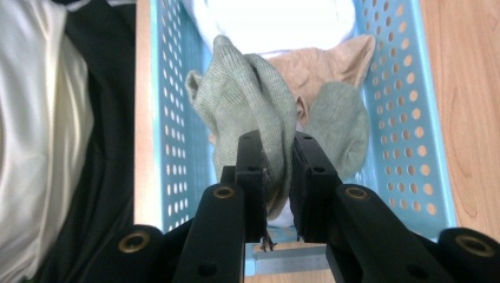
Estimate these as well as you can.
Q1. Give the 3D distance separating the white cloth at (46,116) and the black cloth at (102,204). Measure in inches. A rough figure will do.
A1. 4 inches

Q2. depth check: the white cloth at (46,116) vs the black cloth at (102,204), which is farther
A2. the black cloth

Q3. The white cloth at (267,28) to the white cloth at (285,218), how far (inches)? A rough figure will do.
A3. 8 inches

